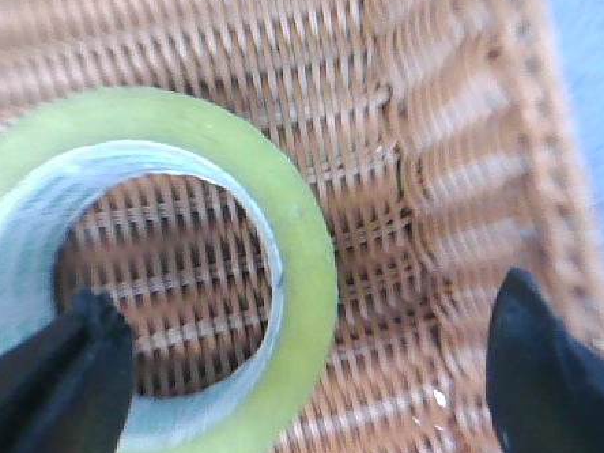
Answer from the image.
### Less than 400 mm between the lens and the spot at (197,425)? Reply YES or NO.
YES.

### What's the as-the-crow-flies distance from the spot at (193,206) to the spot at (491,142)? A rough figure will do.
106 mm.

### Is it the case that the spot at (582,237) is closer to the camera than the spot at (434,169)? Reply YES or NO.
YES.

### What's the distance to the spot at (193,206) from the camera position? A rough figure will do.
239 mm.

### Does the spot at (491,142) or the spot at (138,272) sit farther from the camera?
The spot at (138,272).

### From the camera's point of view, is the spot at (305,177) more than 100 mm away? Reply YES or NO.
YES.

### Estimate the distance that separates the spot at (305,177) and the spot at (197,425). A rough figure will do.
94 mm.

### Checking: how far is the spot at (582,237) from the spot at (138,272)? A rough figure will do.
147 mm.

